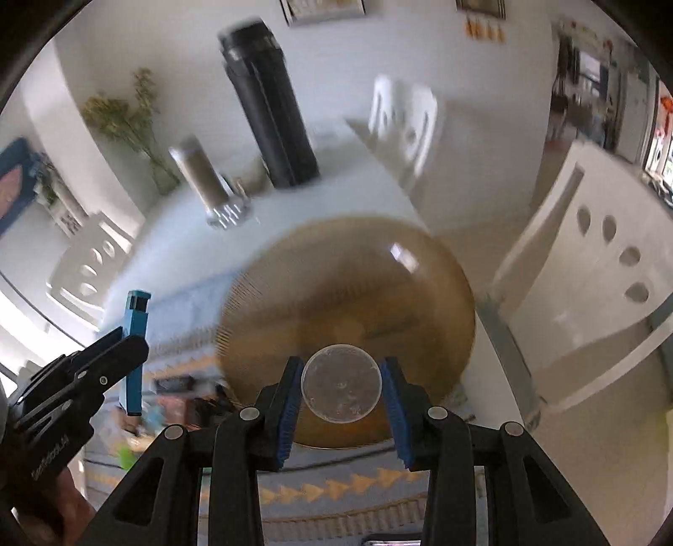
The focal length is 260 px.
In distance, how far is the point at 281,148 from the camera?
0.426 metres

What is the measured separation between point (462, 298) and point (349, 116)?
34.66 inches

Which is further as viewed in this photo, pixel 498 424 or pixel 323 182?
pixel 323 182

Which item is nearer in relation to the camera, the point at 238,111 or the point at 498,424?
the point at 498,424

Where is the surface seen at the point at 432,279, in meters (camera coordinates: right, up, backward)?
(0.106, 0.022, -0.285)

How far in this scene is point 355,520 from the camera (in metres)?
0.190

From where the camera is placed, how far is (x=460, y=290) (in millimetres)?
244

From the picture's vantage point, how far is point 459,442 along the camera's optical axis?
0.060 m

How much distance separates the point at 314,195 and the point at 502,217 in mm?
1430

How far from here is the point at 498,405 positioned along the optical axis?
22.6 centimetres

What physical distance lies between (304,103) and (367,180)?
1.718 ft

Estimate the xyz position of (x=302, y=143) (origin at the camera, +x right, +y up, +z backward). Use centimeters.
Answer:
(-7.7, 31.7, -45.8)

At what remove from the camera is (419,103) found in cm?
43.2

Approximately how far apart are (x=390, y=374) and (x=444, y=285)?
0.647 feet

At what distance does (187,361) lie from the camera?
33.5 centimetres

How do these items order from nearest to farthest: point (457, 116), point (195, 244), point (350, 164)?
point (195, 244), point (350, 164), point (457, 116)

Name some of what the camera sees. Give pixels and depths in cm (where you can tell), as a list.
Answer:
- clear round lid (342, 384)
- brown woven basket (349, 294): 34.1 cm

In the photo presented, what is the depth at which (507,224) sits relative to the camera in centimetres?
134.0
